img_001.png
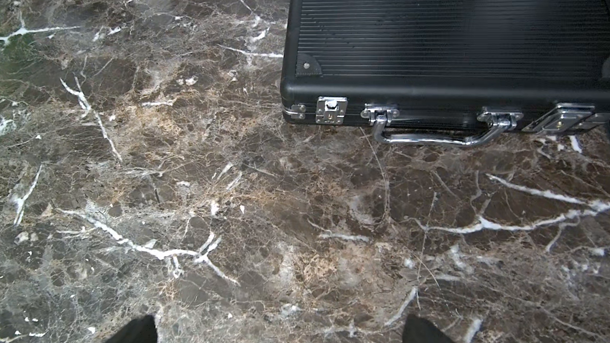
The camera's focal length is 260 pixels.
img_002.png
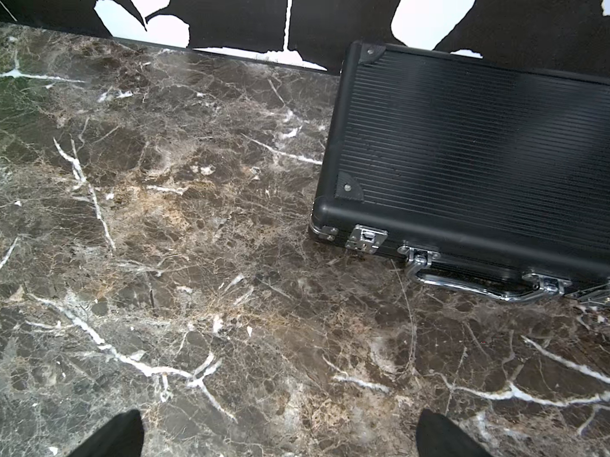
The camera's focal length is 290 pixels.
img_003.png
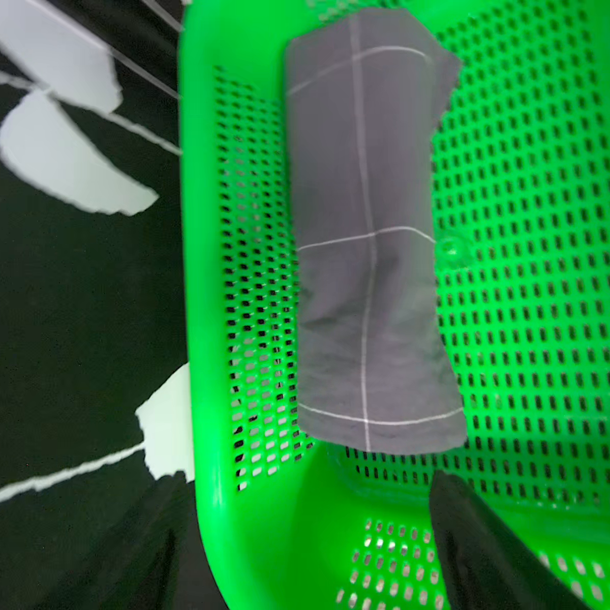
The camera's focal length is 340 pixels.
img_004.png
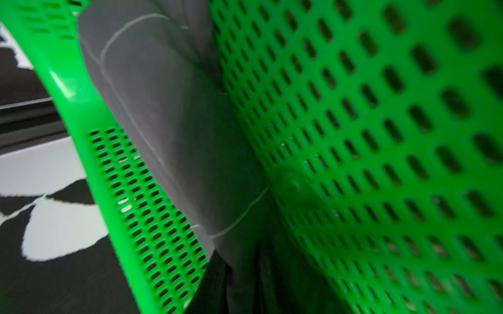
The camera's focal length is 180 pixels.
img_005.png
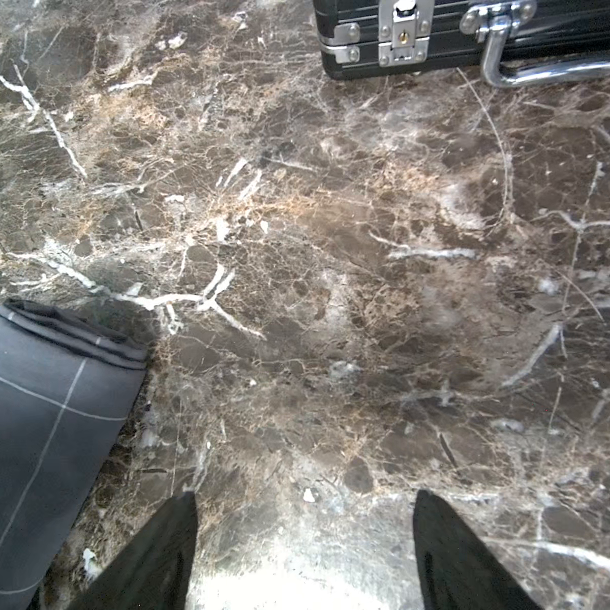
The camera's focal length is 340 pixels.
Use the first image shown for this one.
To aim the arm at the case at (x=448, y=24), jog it 16.2cm to the right and 10.2cm up.
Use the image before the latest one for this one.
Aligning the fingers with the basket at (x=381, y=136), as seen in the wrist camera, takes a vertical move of 6.9cm up.
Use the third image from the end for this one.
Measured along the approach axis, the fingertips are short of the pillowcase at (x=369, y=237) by 12.1cm.
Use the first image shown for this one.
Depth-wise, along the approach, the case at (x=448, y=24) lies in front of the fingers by 21.8cm.
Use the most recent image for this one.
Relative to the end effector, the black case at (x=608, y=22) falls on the right.
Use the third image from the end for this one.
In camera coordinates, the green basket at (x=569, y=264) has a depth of 18.4cm.
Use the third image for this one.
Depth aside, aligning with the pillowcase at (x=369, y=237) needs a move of 3.2cm to the right and 3.1cm up.
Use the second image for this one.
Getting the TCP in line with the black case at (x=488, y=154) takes 18.8cm to the right and 5.3cm up.
